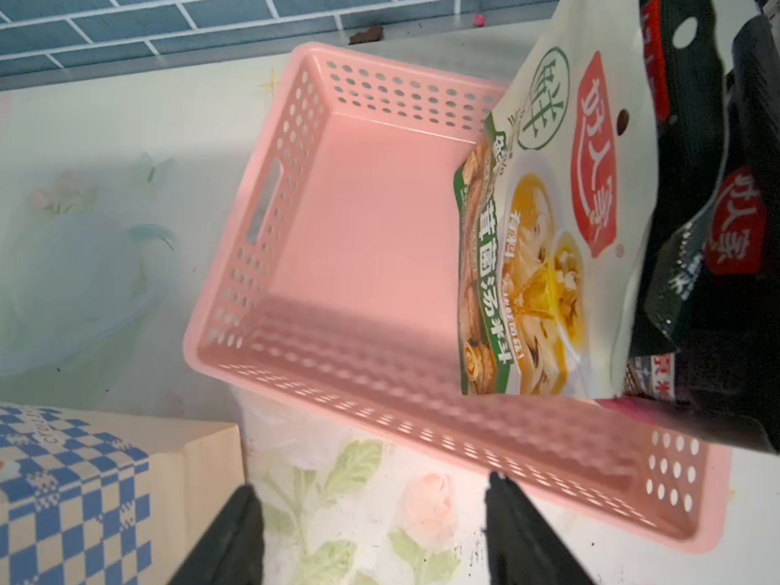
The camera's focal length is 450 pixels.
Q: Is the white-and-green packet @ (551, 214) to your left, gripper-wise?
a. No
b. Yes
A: a
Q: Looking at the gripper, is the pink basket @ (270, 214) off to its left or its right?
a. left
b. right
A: a
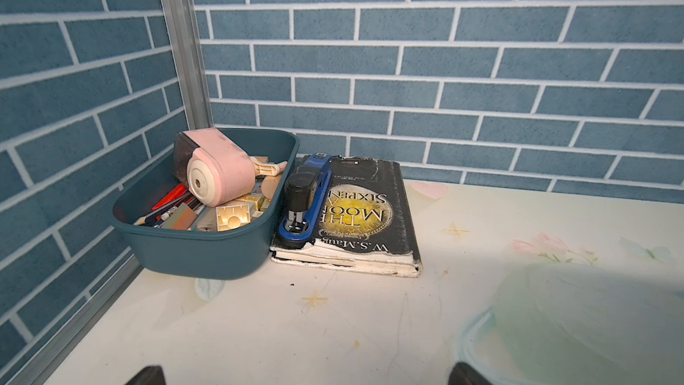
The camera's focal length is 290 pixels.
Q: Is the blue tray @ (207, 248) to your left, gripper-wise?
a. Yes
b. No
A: a
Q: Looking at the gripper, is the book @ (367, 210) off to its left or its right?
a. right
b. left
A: a
